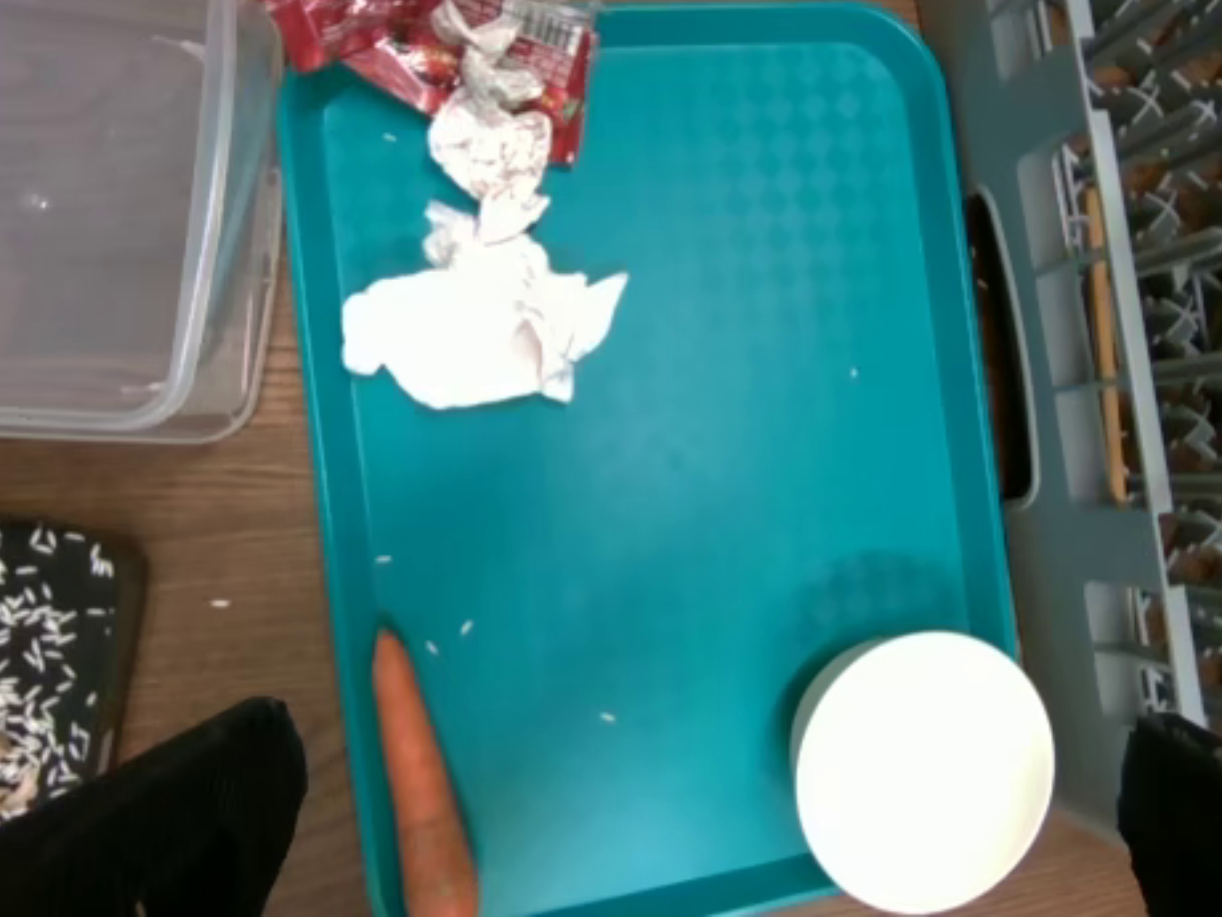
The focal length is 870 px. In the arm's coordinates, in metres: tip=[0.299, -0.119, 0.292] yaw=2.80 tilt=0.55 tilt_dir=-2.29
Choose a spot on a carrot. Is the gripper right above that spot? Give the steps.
Carrot: at (436, 865)
Spot straight below the gripper: (566, 549)
Offset right in the picture: about -0.051 m
Offset up in the picture: about -0.125 m
Picture right, in the arm's axes = (cos(yaw), sin(yaw)) = (cos(2.80), sin(2.80)) = (-0.942, 0.335)
Picture up, in the arm's axes = (-sin(yaw), cos(yaw)) = (-0.335, -0.942)
Move = offset right * picture right + offset up * picture up = -0.051 * (-0.942, 0.335) + (-0.125) * (-0.335, -0.942) = (0.090, 0.101) m
Goal = tip + move = (0.299, -0.119) + (0.090, 0.101) = (0.389, -0.018) m
Distance to move = sqrt(0.090^2 + 0.101^2) = 0.135 m
Lined up (within 0.02 m)? 0.135 >= 0.02, so no
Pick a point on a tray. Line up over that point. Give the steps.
Tray: at (638, 546)
Spot straight below the gripper: (566, 549)
Offset right in the picture: about 0.033 m
Offset up in the picture: about 0.001 m
Picture right, in the arm's axes = (cos(yaw), sin(yaw)) = (cos(2.80), sin(2.80)) = (-0.942, 0.335)
Picture up, in the arm's axes = (-sin(yaw), cos(yaw)) = (-0.335, -0.942)
Move = offset right * picture right + offset up * picture up = 0.033 * (-0.942, 0.335) + 0.001 * (-0.335, -0.942) = (-0.031, 0.010) m
Goal = tip + move = (0.299, -0.119) + (-0.031, 0.010) = (0.268, -0.109) m
Distance to move = sqrt((-0.031)^2 + 0.010^2) = 0.033 m
Lined up before the move (within 0.02 m)? 0.033 >= 0.02, so no
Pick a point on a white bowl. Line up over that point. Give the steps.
White bowl: at (920, 742)
Spot straight below the gripper: (566, 549)
Offset right in the picture: about 0.148 m
Offset up in the picture: about -0.080 m
Picture right, in the arm's axes = (cos(yaw), sin(yaw)) = (cos(2.80), sin(2.80)) = (-0.942, 0.335)
Picture up, in the arm's axes = (-sin(yaw), cos(yaw)) = (-0.335, -0.942)
Move = offset right * picture right + offset up * picture up = 0.148 * (-0.942, 0.335) + (-0.080) * (-0.335, -0.942) = (-0.113, 0.125) m
Goal = tip + move = (0.299, -0.119) + (-0.113, 0.125) = (0.186, 0.006) m
Distance to move = sqrt((-0.113)^2 + 0.125^2) = 0.169 m
Lined up before the move (within 0.02 m)? 0.169 >= 0.02, so no
